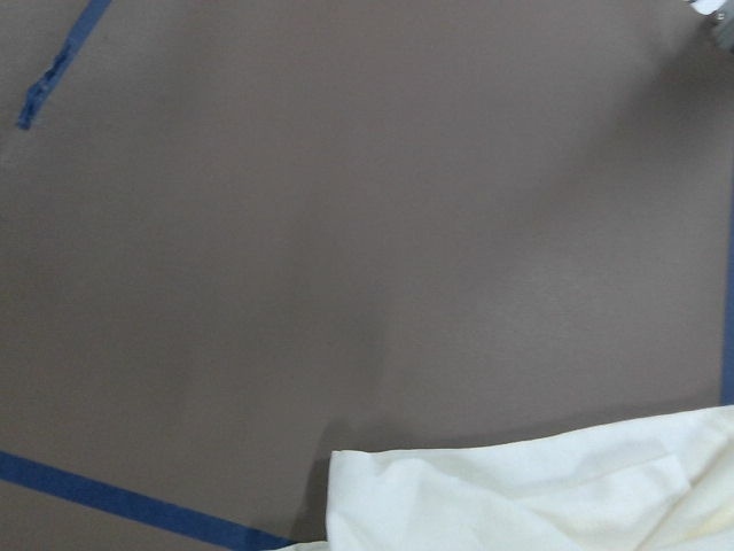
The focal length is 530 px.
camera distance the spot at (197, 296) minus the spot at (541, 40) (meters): -0.09
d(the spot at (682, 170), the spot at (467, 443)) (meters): 0.22
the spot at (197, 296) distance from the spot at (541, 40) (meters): 0.27
